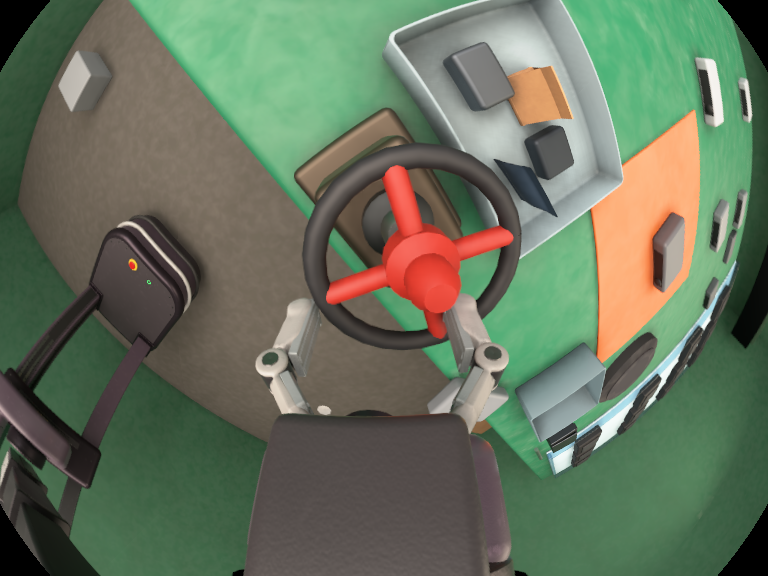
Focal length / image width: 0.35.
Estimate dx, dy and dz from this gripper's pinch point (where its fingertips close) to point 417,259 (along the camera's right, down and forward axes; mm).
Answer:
(13, -23, -23)

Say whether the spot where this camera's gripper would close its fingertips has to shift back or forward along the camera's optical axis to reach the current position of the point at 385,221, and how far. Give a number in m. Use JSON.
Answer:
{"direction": "forward", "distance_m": 0.021}

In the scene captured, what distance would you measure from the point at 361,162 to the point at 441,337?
9.1cm

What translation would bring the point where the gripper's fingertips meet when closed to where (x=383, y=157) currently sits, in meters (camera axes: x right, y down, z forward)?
(0.001, -0.057, -0.035)

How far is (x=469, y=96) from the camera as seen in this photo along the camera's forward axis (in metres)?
0.169

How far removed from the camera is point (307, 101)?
0.571 feet

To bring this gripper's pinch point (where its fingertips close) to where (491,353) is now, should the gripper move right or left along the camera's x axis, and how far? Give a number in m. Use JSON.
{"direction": "right", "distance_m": 0.039}

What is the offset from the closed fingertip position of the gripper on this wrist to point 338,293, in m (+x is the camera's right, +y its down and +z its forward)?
(-0.018, -0.010, -0.009)

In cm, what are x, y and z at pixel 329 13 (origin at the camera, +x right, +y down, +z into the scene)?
(-4.5, -22.6, 13.1)

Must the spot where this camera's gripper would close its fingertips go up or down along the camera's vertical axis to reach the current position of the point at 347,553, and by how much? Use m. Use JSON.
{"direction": "down", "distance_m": 0.019}

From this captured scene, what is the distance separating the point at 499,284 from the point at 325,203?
0.287ft

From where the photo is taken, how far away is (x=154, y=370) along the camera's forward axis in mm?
1315

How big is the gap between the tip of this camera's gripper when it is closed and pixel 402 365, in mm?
1456

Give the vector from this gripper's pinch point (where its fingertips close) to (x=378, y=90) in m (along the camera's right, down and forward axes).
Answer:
(-0.003, -0.175, 0.057)

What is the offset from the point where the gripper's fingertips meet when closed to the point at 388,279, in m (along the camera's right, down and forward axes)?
(0.003, -0.016, -0.012)

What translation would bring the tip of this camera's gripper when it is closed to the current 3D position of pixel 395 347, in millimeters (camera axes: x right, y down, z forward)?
(7, 18, 11)

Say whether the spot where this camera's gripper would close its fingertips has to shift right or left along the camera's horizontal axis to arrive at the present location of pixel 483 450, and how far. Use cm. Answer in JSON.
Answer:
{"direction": "right", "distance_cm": 2.4}

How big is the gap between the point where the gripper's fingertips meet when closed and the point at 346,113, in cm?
17.1

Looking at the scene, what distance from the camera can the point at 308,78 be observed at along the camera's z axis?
163 mm

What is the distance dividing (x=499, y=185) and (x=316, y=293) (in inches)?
3.43
